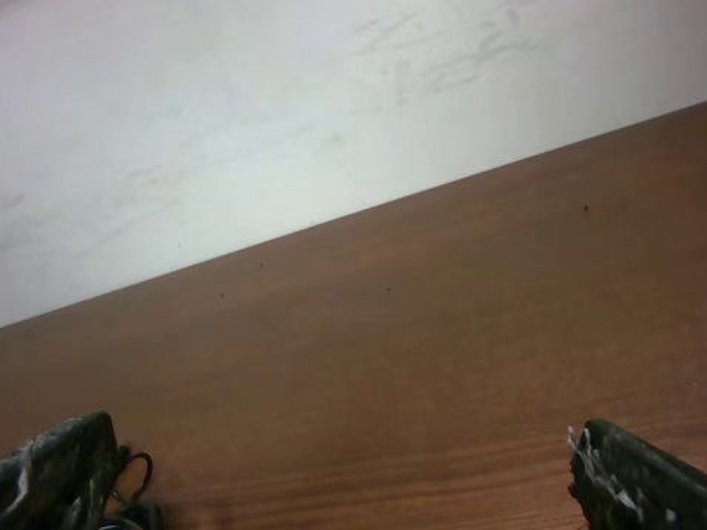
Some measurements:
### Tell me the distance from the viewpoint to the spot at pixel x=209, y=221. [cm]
66.2 cm.

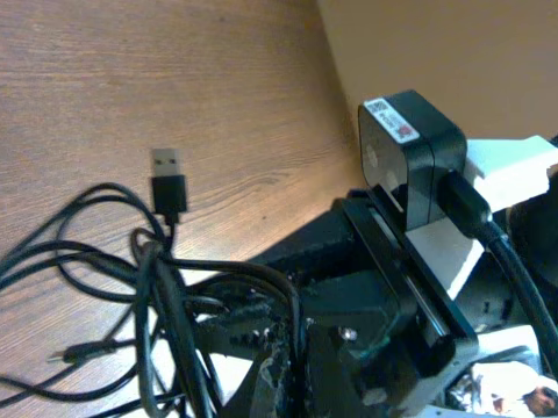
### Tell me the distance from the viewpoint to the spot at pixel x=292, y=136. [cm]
68.9 cm.

